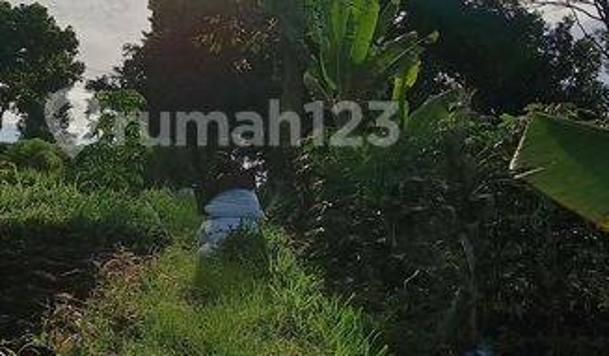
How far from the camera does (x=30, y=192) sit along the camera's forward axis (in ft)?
33.0

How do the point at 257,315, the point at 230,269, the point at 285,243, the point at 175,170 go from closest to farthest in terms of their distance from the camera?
the point at 257,315 → the point at 230,269 → the point at 285,243 → the point at 175,170

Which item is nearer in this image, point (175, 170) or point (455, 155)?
point (455, 155)

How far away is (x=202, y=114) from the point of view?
26606mm

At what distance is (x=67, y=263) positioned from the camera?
6.86 m

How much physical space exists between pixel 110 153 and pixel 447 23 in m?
16.3

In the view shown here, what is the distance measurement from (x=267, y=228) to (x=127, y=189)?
268 cm

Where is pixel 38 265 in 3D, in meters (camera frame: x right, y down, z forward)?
(-1.98, 0.65, 6.53)

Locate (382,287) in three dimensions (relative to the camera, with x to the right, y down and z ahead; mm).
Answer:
(595, 844, 7054)

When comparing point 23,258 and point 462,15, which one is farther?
point 462,15

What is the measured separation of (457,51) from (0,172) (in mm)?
17622

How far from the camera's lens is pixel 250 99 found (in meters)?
26.6

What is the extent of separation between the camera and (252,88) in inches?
1047

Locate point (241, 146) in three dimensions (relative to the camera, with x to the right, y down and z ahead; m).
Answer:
(-1.98, -0.99, 27.63)

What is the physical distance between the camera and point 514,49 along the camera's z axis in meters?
26.0

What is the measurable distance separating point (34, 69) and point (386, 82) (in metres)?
32.9

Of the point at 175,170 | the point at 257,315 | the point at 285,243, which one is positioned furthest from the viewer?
the point at 175,170

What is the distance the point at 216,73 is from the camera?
26773 mm

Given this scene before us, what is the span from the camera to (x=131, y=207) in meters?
10.3

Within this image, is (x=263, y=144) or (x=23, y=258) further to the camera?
(x=263, y=144)

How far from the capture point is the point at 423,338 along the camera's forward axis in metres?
5.70

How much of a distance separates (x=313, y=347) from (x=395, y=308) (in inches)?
59.2

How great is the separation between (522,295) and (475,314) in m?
0.56
